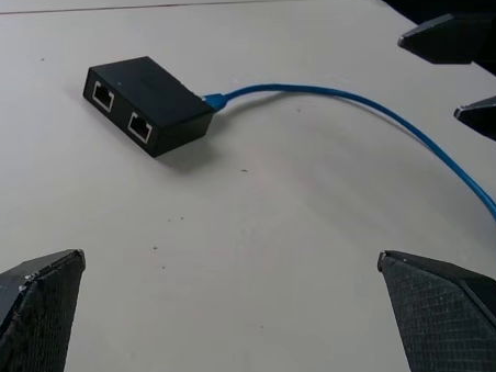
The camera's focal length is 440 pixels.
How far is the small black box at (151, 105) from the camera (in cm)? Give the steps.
Physical span ≈ 6.5 cm
Opposite edges: (103, 65), (192, 140)
Span in the image = √((192 − 103)² + (140 − 65)²) = 116 px
Distance = focal length × physical span ÷ span in the image = 440 × 6.5 ÷ 116 = 24.7 cm
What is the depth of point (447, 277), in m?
0.077
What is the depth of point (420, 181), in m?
0.315
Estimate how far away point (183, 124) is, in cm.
23.7
